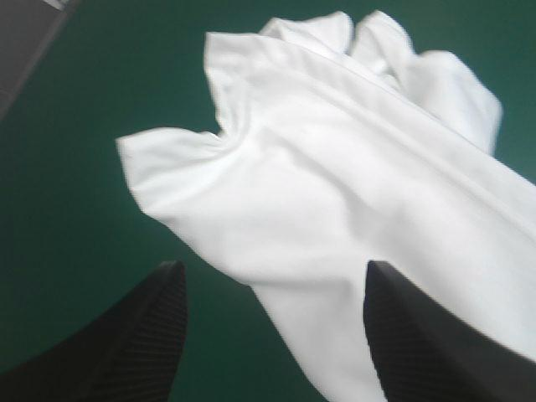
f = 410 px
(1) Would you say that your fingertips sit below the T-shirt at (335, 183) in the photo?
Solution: yes
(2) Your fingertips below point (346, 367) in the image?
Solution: no
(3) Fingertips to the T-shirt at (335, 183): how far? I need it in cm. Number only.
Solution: 15.8
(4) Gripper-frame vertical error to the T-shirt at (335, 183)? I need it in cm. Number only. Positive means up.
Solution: -2.4
